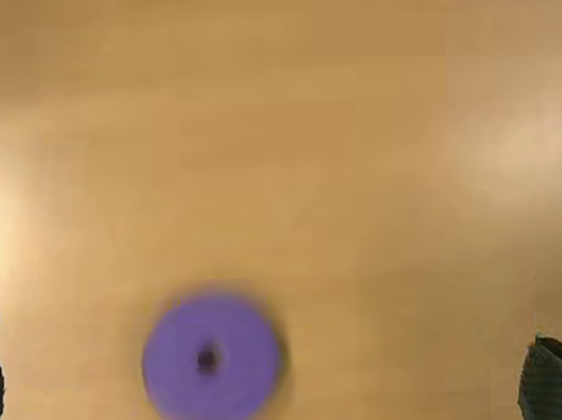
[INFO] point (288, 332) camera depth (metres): 0.334
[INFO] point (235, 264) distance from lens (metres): 0.347
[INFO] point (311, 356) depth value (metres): 0.331
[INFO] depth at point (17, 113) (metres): 0.373
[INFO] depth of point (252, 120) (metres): 0.385
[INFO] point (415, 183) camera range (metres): 0.377
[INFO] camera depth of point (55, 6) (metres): 0.409
